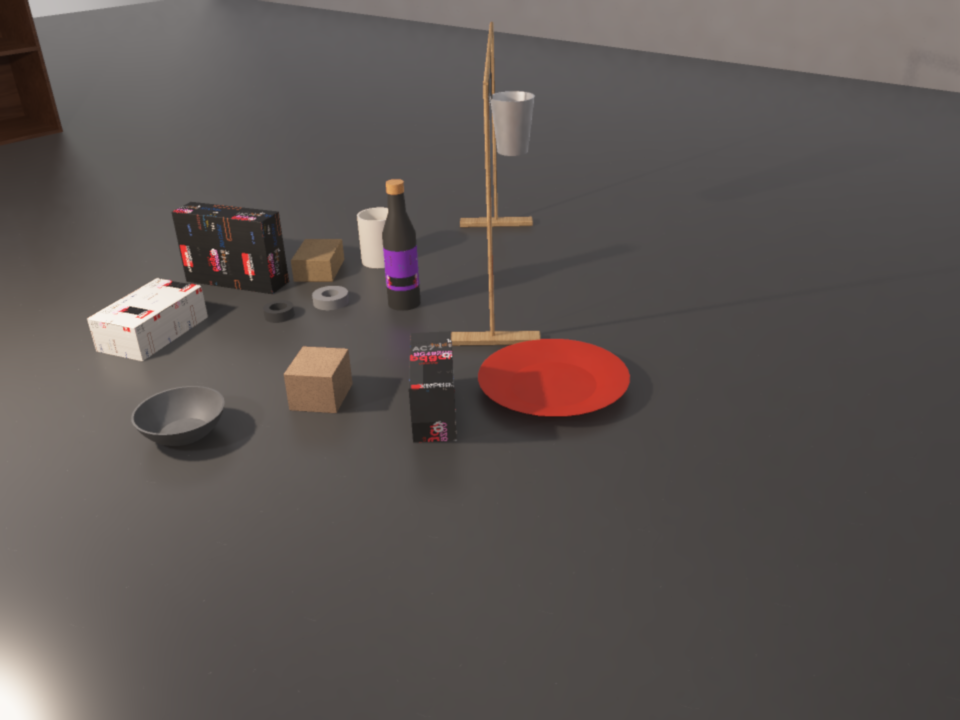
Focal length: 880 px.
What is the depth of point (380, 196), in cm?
214.2
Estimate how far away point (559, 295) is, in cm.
162.7
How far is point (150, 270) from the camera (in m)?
1.789
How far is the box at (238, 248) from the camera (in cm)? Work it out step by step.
True size ≈ 21.1 cm
Edges: (178, 242), (284, 253)
Size in the image = √((284 - 178)² + (253 - 242)²) = 107 px
Depth = focal length · true size / size in the image = 880 · 21.1 / 107 = 173.5 cm
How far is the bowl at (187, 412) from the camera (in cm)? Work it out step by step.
True size ≈ 12.3 cm
Edges: (138, 429), (224, 401)
Size in the image = √((224 - 138)² + (429 - 401)²) = 90 px
Depth = focal length · true size / size in the image = 880 · 12.3 / 90 = 120.3 cm
